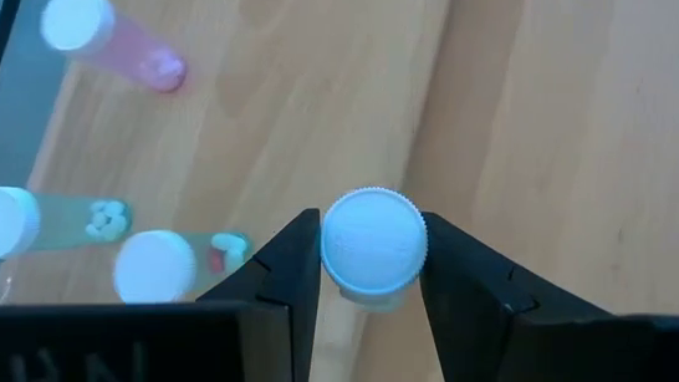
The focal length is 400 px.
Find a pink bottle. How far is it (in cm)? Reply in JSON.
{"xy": [87, 31], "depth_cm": 15.0}
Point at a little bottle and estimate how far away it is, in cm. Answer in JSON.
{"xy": [20, 220], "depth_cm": 14.6}
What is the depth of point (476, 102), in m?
0.223
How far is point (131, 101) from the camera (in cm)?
21.1
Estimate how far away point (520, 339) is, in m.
0.054
